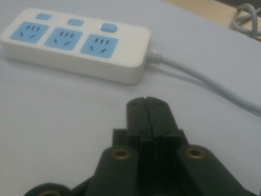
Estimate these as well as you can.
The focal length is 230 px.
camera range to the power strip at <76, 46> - 24.9 centimeters
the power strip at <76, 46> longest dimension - 16.7 centimeters
